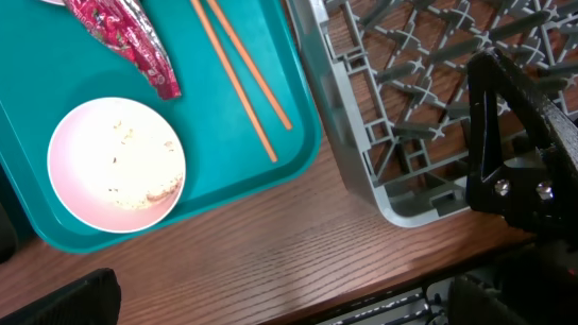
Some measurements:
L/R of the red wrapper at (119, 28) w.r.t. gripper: left
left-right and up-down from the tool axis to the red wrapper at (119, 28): 0.14 metres to the left; 0.05 metres up
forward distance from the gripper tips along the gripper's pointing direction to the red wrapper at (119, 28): 0.24 metres
